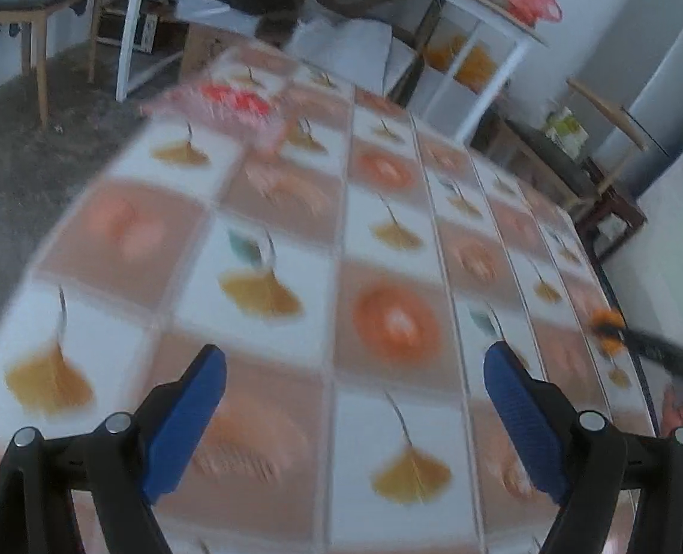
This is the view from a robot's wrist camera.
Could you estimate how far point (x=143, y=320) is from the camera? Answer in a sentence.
The depth is 0.173 m.

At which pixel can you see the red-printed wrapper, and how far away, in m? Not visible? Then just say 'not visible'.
(x=229, y=108), 0.289 m

